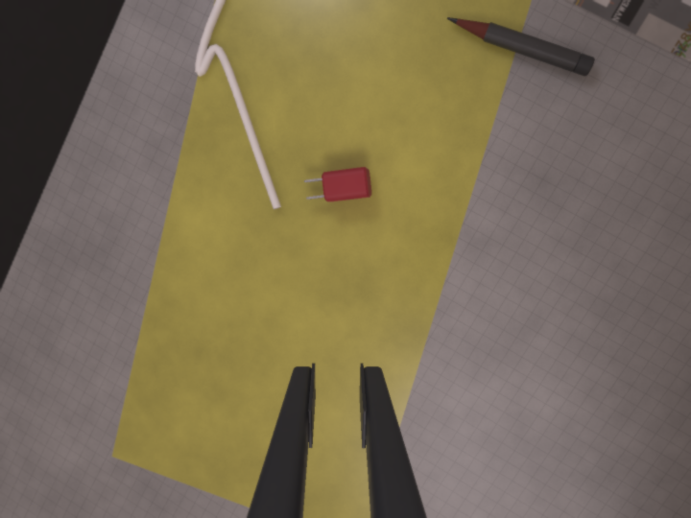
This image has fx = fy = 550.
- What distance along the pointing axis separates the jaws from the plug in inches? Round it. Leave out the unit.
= 10
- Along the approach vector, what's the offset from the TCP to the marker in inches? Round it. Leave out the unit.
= 11
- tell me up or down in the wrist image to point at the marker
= up
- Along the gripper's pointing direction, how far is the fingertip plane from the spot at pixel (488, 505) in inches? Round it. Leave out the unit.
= 7
